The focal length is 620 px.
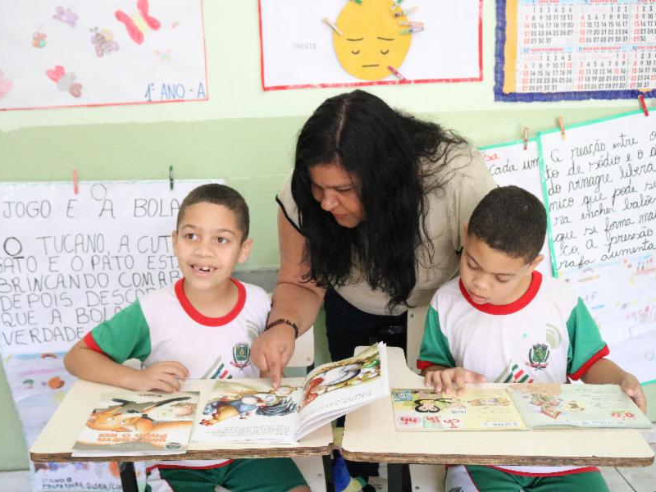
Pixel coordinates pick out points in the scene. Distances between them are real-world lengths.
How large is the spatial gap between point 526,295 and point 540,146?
0.83m

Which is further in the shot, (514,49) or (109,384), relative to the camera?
(514,49)

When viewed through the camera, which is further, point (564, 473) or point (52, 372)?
point (52, 372)

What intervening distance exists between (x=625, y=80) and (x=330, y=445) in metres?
1.76

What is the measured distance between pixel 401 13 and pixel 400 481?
1487 mm

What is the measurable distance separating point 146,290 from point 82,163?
504 mm

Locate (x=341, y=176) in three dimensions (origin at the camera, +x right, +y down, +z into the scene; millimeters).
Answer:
(32, -162, 1452)

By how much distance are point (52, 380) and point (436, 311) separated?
151 centimetres

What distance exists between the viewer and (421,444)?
47.6 inches

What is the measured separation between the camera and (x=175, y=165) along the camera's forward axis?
2.21 metres

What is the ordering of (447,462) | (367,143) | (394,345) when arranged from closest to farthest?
(447,462), (367,143), (394,345)

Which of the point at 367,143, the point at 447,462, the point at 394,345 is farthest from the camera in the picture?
the point at 394,345

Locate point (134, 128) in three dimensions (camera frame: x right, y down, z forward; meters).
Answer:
(-0.67, -0.41, 2.18)

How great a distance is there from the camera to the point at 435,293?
5.67 ft

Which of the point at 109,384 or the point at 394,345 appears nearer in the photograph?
the point at 109,384

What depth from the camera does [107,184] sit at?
2.20 meters

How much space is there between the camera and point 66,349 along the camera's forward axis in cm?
232

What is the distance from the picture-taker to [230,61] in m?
2.13

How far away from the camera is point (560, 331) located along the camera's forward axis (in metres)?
1.61

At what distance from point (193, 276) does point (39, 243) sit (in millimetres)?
887

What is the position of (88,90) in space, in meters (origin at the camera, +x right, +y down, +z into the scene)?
(-0.82, -0.53, 2.13)

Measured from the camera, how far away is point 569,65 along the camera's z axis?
2.20m

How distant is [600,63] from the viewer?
7.23ft
